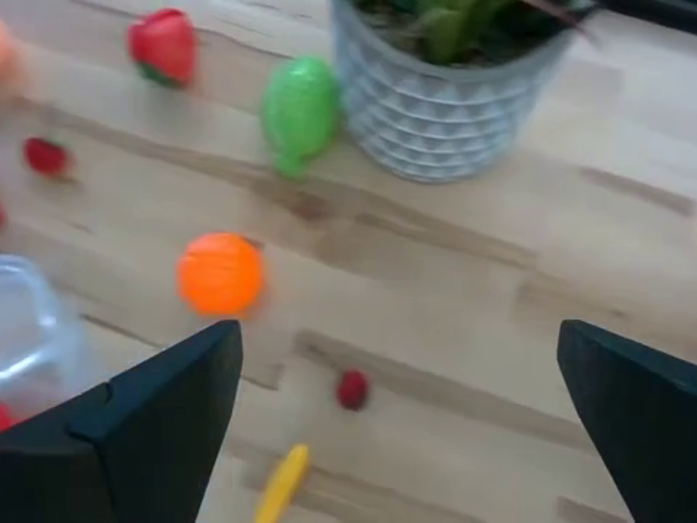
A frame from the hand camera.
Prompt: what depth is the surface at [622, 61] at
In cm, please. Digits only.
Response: 35.6

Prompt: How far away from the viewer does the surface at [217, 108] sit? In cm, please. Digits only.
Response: 35.6

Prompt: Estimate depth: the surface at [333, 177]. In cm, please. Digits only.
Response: 33.8

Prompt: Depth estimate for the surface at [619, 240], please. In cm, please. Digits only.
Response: 31.9

